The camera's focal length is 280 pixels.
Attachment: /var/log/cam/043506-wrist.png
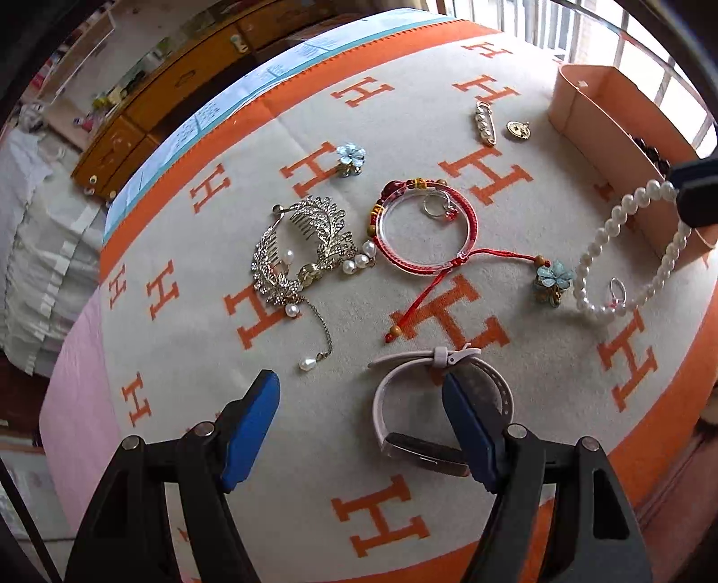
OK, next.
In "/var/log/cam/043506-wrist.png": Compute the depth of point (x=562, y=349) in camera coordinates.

121 millimeters

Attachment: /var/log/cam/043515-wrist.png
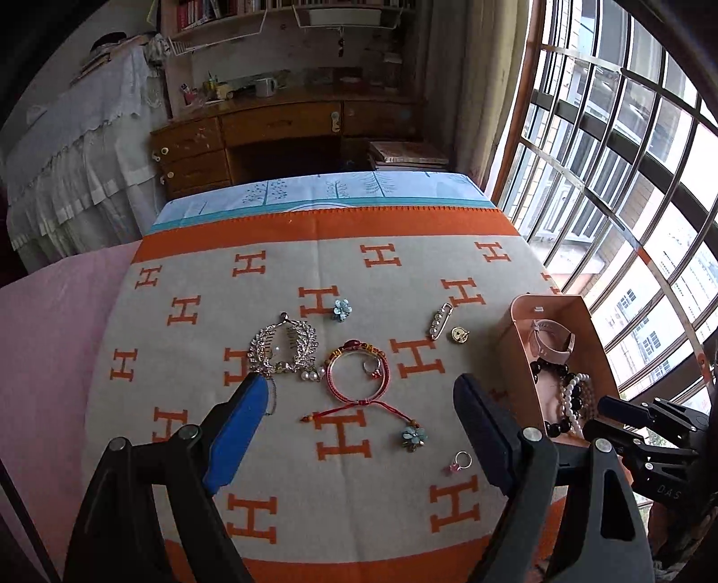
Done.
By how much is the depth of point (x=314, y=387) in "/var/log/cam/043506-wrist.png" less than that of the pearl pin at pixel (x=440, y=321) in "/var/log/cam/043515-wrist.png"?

141 millimeters

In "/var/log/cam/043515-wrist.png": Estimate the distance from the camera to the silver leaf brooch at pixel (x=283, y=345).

272 millimeters

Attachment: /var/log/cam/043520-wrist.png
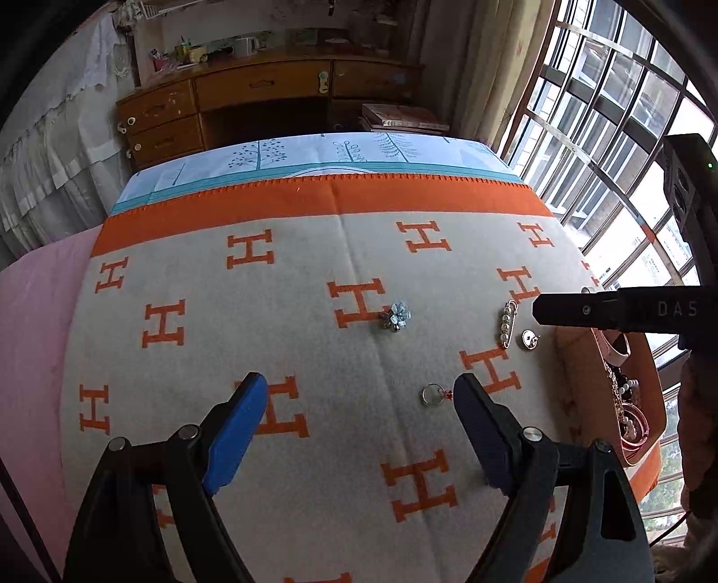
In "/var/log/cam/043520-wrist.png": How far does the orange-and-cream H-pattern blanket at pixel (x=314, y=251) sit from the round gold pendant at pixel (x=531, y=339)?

217 millimeters

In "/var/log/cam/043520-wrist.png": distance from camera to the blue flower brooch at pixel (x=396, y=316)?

205 millimeters

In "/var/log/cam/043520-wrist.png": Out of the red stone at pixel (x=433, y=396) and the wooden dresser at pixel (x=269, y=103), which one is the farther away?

the wooden dresser

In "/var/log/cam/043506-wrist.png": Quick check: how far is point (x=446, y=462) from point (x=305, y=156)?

232 millimeters

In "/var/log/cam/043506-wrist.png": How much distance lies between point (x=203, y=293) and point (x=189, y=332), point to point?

34 millimeters

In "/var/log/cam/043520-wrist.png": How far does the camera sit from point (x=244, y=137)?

919 millimeters

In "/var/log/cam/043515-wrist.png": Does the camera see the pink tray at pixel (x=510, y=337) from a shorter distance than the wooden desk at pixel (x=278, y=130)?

yes

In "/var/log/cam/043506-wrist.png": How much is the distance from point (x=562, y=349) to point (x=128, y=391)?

366 millimeters

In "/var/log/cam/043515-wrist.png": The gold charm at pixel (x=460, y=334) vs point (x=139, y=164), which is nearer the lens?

the gold charm at pixel (x=460, y=334)

